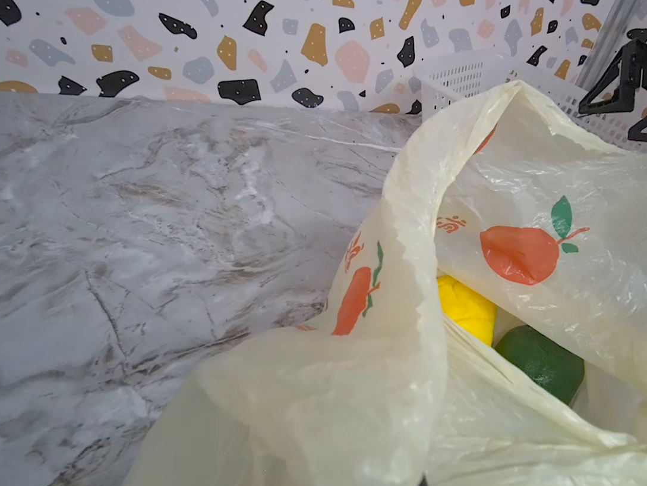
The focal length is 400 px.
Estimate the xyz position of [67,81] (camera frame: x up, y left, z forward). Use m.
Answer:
(0.186, 0.307, 0.580)

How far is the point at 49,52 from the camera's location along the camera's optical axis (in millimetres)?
558

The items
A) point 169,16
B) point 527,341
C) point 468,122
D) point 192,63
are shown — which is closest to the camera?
point 468,122

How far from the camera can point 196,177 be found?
470mm

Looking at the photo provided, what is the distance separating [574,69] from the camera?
73.9cm

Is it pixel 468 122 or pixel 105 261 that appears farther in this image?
pixel 105 261

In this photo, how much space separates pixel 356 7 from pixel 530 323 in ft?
1.669

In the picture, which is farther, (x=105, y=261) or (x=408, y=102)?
(x=408, y=102)

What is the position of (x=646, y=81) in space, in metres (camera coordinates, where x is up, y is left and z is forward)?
(0.163, -0.344, 0.376)

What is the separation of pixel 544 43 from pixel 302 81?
1.488 ft

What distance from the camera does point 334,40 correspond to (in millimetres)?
618

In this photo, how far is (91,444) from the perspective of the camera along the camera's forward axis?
266mm

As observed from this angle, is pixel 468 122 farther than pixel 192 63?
No

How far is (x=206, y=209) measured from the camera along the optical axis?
433 mm

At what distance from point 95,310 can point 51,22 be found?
0.375m

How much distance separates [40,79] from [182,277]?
0.367 metres

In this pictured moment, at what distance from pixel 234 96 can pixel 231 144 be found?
5.60 inches

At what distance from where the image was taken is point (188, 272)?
1.218ft

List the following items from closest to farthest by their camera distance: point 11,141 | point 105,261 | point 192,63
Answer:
1. point 105,261
2. point 11,141
3. point 192,63

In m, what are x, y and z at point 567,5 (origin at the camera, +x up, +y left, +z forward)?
(0.394, -0.431, 0.655)

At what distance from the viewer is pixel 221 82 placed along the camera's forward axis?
0.620m

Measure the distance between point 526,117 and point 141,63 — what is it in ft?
1.746

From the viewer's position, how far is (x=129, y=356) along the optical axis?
1.017 ft
